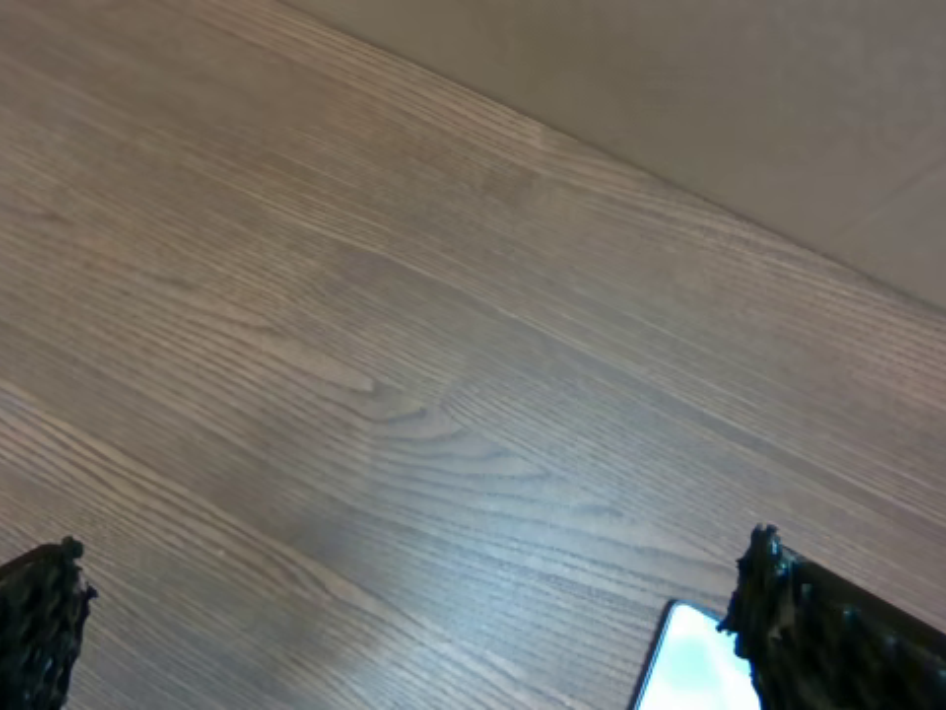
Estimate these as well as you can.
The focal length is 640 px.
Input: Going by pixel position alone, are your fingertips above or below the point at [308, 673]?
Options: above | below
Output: above
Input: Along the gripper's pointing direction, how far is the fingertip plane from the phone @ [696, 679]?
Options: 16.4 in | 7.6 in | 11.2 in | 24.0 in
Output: 7.6 in
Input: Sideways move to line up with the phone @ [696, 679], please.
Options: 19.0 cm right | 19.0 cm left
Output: 19.0 cm right
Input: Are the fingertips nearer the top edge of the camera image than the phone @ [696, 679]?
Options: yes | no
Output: yes
